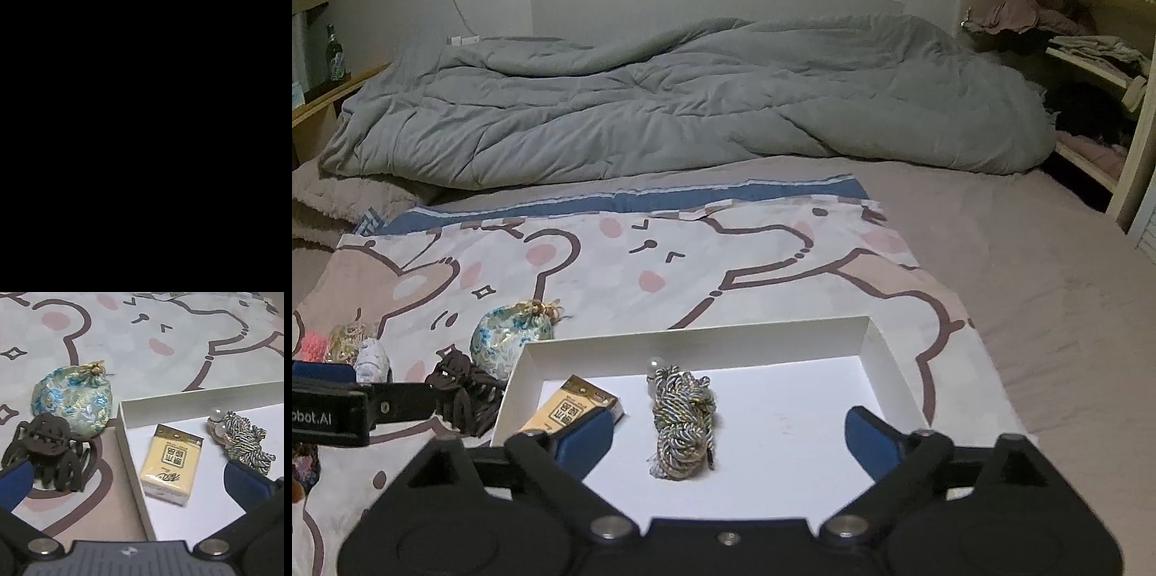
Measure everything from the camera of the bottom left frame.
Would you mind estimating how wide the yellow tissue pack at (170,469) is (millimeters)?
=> Approximately 54mm.
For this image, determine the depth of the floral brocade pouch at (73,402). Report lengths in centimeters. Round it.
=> 32cm from the camera.
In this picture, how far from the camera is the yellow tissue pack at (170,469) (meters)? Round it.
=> The camera is 0.28m from the yellow tissue pack at (170,469).
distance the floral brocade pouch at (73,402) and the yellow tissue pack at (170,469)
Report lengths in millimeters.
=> Somewhere around 127mm.
